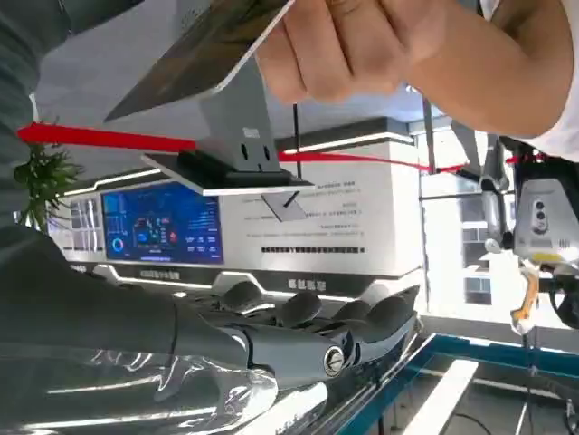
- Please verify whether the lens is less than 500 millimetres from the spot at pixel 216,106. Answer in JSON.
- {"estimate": false}
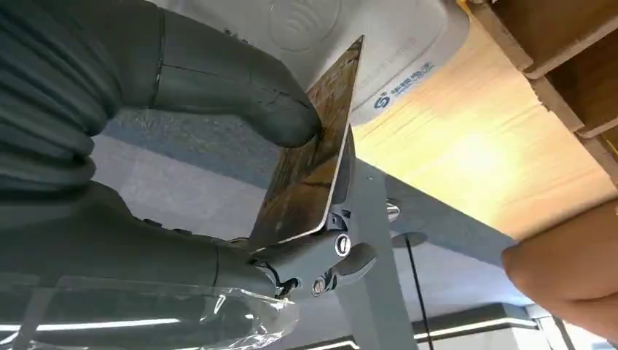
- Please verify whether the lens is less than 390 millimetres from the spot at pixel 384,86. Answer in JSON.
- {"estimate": true}
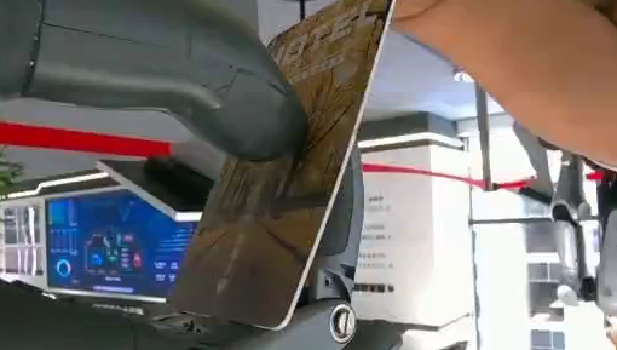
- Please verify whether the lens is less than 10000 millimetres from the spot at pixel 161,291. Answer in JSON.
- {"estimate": true}
